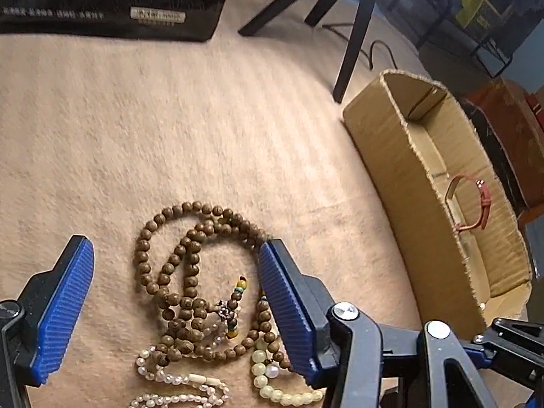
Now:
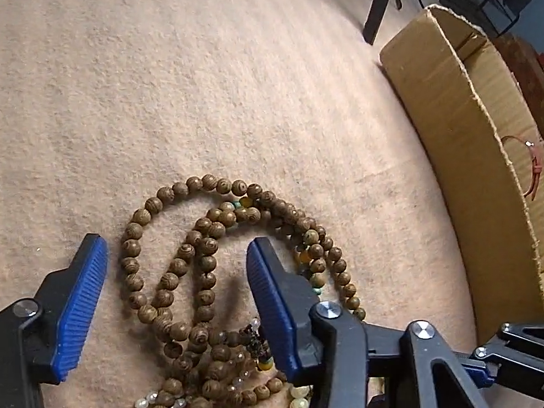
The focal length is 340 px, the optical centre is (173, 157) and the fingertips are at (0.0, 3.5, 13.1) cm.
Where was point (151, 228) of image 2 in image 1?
[157, 234]
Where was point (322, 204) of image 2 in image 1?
[280, 226]
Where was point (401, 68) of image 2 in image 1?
[358, 123]
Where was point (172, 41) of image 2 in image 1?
[175, 105]
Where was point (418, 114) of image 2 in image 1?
[371, 160]
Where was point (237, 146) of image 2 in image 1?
[217, 183]
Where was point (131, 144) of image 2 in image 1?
[145, 178]
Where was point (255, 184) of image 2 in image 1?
[229, 209]
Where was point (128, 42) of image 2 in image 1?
[143, 104]
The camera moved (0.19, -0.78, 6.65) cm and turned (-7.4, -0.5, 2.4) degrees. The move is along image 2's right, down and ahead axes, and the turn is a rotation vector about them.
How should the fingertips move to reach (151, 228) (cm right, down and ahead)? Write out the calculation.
Same point in image 1: (157, 234)
Lens distortion: small
With the camera's turn undone = (157, 234) rotated by (7.4, 0.5, -2.4) degrees = (163, 189)
Shift in y = 189 - 228 = -39 px
Pixels from centre = 189 - 157 = 32 px
Depth = (focal length · move down - pixels from centre · move ahead) / shift = (340 · (-0.78) - 32 · 6.65) / (-39) = (-265.2 - 212.8) / (-39) = -478 / (-39) = 12.3 cm
Right of the camera = (x - centre x) · depth / focal length = (151 - 173) · 12.3 / 340 = -0.8 cm
Down from the camera = (y - centre y) · depth / focal length = (228 - 157) · 12.3 / 340 = 2.6 cm
From the fingertips = (right, down, depth) - fingertips = (-0.8, 2.6, 12.3) - (0.0, 3.5, 13.1) = (-0.8, -0.9, -0.8) cm
Would the fingertips close on that exact spot? maybe
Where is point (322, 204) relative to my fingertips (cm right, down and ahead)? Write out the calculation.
Same point in image 1: (280, 226)
Lens distortion: too large to triangulate
Depth ≈ 15.3 cm
Right of the camera ≈ 7.3 cm
Down from the camera ≈ 2.3 cm
From the fingertips = (right, down, depth) - fingertips = (7.3, 2.3, 15.3) - (0.0, 3.5, 13.1) = (7.3, -1.2, 2.2) cm
Would the fingertips close on that exact spot? no
